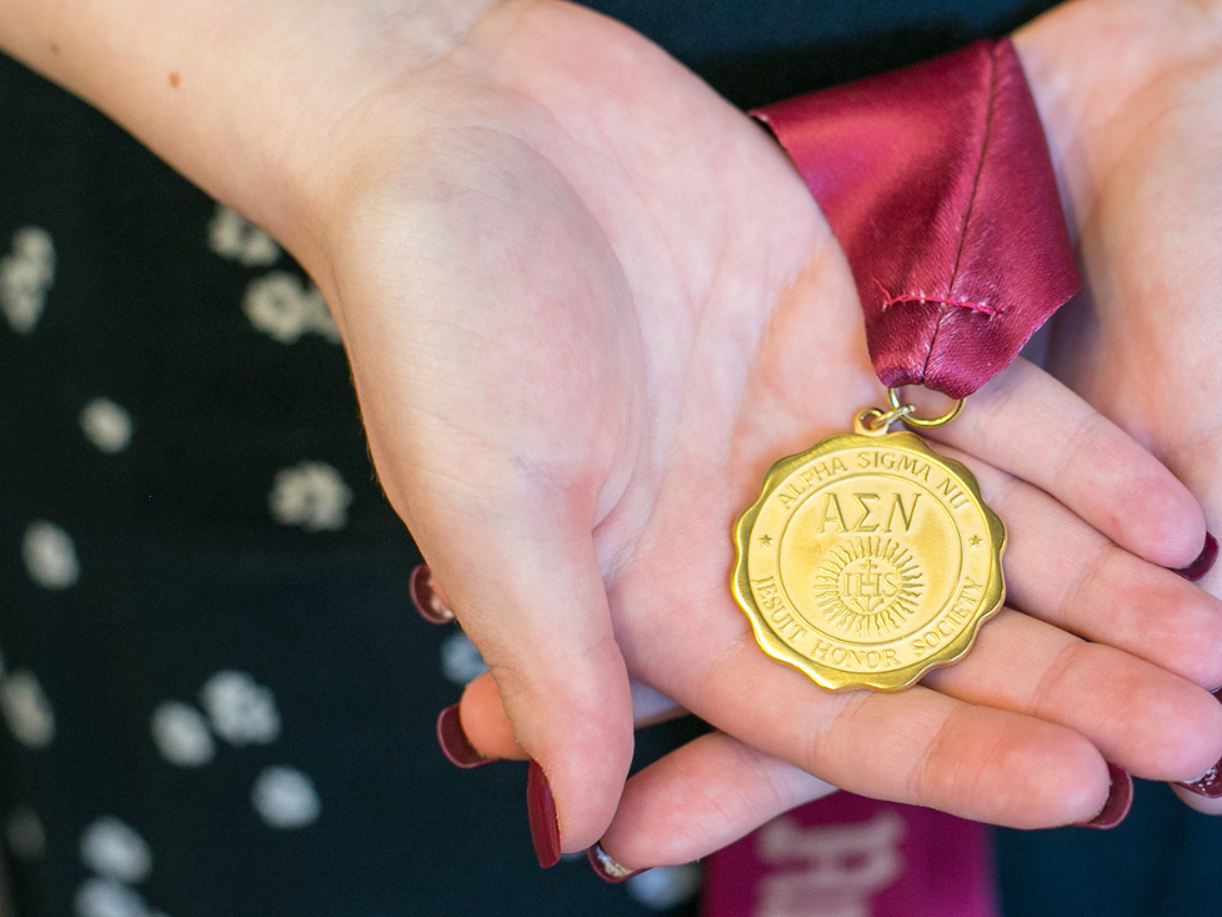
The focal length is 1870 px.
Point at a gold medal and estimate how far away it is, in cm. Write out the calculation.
Location: (870, 556)
Edge pixels: (786, 661), (962, 401)
Span in the image = sqrt((962 - 786)^2 + (661 - 401)^2) = 314 px
Real span ≈ 5.0 cm
Distance from the camera = focal length * real span / span in the image = 1870 * 5.0 / 314 = 29.8 cm
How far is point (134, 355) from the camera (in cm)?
30.2
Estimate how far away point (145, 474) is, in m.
0.303
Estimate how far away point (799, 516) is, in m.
0.298
